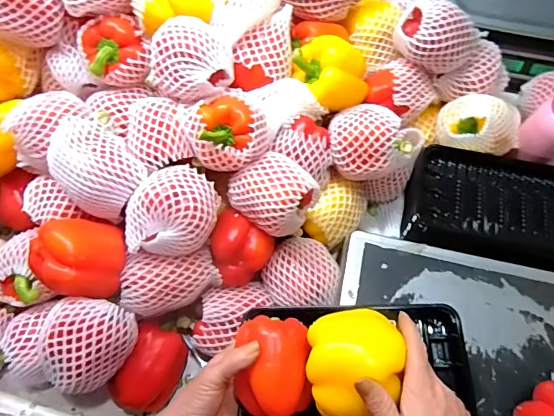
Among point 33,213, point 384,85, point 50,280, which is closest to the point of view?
point 50,280

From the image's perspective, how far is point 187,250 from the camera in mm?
487

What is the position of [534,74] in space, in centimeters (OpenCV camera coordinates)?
(44.8, -23.3, 73.8)

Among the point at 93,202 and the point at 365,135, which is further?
the point at 365,135

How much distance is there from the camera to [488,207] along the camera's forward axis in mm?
578

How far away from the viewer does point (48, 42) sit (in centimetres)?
56.4

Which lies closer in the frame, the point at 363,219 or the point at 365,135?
the point at 365,135

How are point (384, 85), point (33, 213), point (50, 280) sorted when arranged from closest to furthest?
point (50, 280)
point (33, 213)
point (384, 85)

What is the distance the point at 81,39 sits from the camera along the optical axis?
21.72 inches

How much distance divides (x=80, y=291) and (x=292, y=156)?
0.966ft

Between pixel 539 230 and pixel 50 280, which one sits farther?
pixel 539 230

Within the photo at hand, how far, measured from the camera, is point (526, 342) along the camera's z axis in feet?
1.61

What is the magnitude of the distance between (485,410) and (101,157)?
505 mm

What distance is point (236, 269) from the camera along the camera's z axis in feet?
1.72

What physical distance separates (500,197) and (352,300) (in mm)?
263

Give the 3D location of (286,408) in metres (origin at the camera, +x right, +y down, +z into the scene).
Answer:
(0.010, 0.194, 0.411)

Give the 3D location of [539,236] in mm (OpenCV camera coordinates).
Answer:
(347, 37, 559)

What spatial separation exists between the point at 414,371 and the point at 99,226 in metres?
0.36

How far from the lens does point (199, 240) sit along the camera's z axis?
49.2 centimetres

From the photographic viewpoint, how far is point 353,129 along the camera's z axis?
53.2cm

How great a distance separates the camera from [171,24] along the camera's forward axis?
19.38 inches

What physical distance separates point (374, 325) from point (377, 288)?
10.8cm

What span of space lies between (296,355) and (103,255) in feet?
0.78
